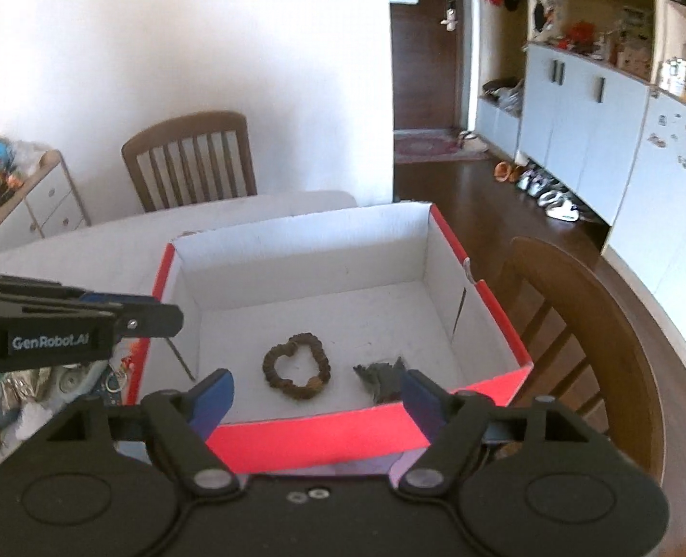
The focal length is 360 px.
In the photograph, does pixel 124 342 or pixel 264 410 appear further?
pixel 124 342

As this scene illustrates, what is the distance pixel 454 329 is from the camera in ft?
1.124

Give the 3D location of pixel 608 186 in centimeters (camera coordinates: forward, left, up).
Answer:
(145.6, -140.0, 49.1)

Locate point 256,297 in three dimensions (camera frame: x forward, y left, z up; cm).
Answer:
(40.5, 9.9, -2.1)

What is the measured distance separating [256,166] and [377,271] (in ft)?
3.341

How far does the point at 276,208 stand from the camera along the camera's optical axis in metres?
0.582

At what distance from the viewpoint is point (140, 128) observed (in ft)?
3.488

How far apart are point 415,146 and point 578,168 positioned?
1.291 meters

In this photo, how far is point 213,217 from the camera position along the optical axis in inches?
22.64

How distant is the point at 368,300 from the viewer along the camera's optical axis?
0.409 meters

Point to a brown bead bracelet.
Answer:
[297,366]

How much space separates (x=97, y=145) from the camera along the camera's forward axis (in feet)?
3.446

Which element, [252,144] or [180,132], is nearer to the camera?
[180,132]

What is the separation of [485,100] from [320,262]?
2.743 m

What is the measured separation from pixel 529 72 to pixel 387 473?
96.74 inches

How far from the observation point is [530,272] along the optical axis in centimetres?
46.6

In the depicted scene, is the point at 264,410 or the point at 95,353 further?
the point at 264,410

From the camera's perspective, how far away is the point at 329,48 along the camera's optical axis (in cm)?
102.6
